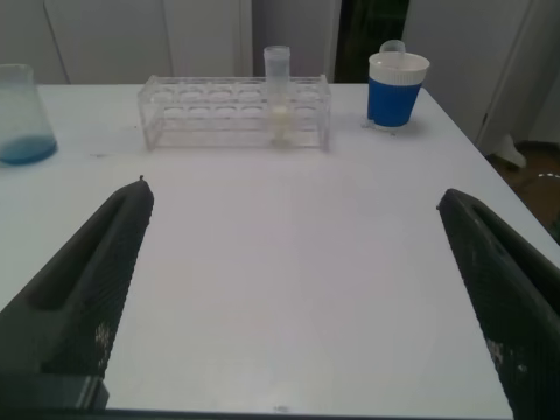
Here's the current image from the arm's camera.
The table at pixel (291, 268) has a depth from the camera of 13.2 in.
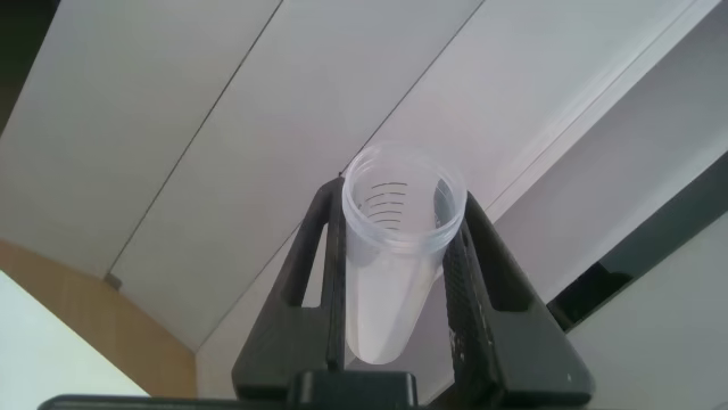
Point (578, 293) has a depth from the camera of 44.6 in.
